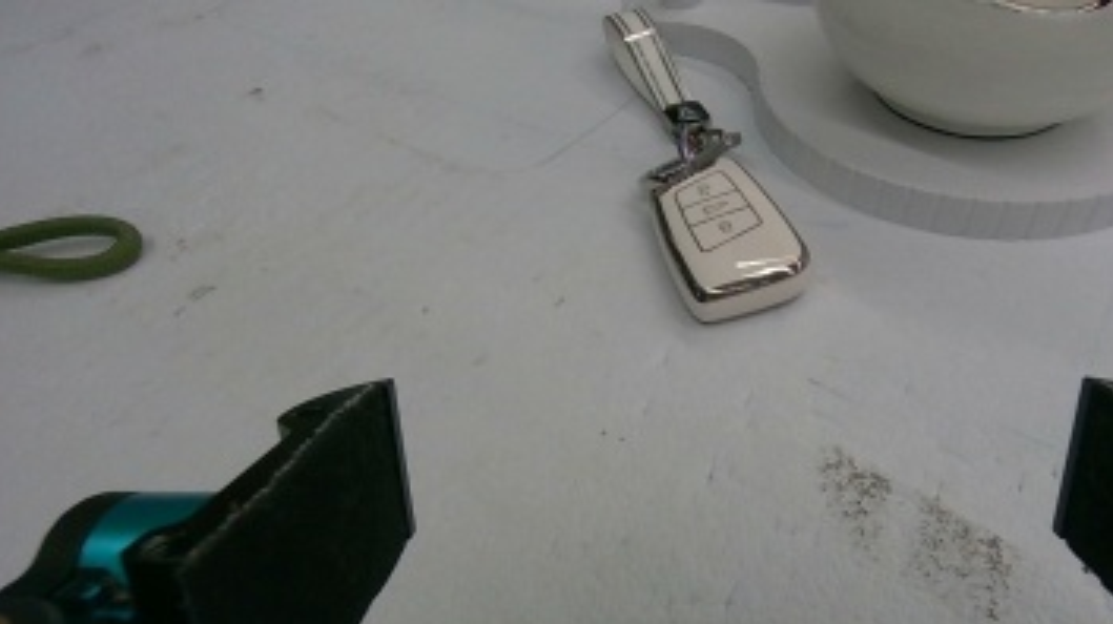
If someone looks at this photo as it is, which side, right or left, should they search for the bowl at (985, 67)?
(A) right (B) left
(A)
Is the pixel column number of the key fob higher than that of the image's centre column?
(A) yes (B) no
(A)
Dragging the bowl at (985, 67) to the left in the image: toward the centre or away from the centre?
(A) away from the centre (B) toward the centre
(B)
